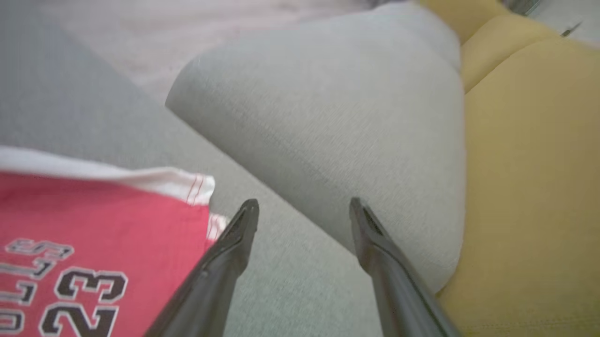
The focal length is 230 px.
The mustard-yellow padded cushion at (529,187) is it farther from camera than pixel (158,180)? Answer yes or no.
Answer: yes
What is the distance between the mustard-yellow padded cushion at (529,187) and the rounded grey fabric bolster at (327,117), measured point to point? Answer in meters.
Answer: 0.391 meters
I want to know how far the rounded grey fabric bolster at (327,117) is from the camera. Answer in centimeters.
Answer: 39.8 centimeters
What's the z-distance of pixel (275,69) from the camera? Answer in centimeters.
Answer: 41.7 centimeters
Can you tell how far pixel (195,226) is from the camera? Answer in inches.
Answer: 7.5 inches
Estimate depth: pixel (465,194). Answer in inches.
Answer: 20.1 inches
